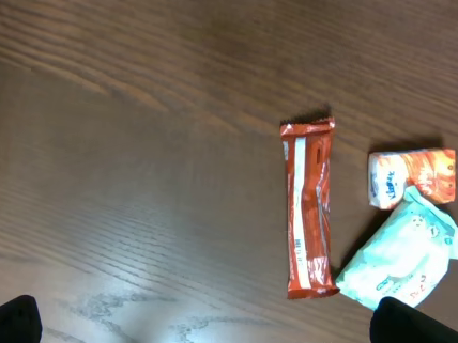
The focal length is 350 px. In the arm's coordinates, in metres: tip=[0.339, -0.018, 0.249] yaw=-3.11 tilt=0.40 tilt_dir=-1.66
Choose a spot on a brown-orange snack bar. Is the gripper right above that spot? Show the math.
Brown-orange snack bar: at (307, 138)
Spot straight below the gripper: (190, 210)
Gap right in the picture ≈ 0.112 m
Gap up in the picture ≈ 0.073 m
Picture right, in the arm's axes = (cos(yaw), sin(yaw)) = (cos(-3.11), sin(-3.11)) = (-1.000, -0.032)
Picture up, in the arm's axes = (-sin(yaw), cos(yaw)) = (0.032, -1.000)
Move = gap right * picture right + gap up * picture up = 0.112 * (-1.000, -0.032) + 0.073 * (0.032, -1.000) = (-0.110, -0.077) m
Target = tip + move = (0.339, -0.018) + (-0.110, -0.077) = (0.229, -0.095) m
Length of the move = sqrt((-0.110)^2 + (-0.077)^2) = 0.134 m
Lined up (within 0.02 m)? 0.134 >= 0.02, so no
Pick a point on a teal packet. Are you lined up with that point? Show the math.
Teal packet: at (396, 268)
Spot straight below the gripper: (190, 210)
Gap right in the picture ≈ 0.196 m
Gap up in the picture ≈ -0.049 m
Picture right, in the arm's axes = (cos(yaw), sin(yaw)) = (cos(-3.11), sin(-3.11)) = (-1.000, -0.032)
Picture up, in the arm's axes = (-sin(yaw), cos(yaw)) = (0.032, -1.000)
Move = gap right * picture right + gap up * picture up = 0.196 * (-1.000, -0.032) + (-0.049) * (0.032, -1.000) = (-0.198, 0.043) m
Target = tip + move = (0.339, -0.018) + (-0.198, 0.043) = (0.141, 0.025) m
Length of the move = sqrt((-0.198)^2 + 0.043^2) = 0.203 m
Lined up (within 0.02 m)? 0.203 >= 0.02, so no
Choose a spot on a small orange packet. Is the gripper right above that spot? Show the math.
Small orange packet: at (422, 169)
Spot straight below the gripper: (190, 210)
Gap right in the picture ≈ 0.219 m
Gap up in the picture ≈ 0.045 m
Picture right, in the arm's axes = (cos(yaw), sin(yaw)) = (cos(-3.11), sin(-3.11)) = (-1.000, -0.032)
Picture up, in the arm's axes = (-sin(yaw), cos(yaw)) = (0.032, -1.000)
Move = gap right * picture right + gap up * picture up = 0.219 * (-1.000, -0.032) + 0.045 * (0.032, -1.000) = (-0.218, -0.052) m
Target = tip + move = (0.339, -0.018) + (-0.218, -0.052) = (0.121, -0.070) m
Length of the move = sqrt((-0.218)^2 + (-0.052)^2) = 0.224 m
Lined up (within 0.02 m)? 0.224 >= 0.02, so no
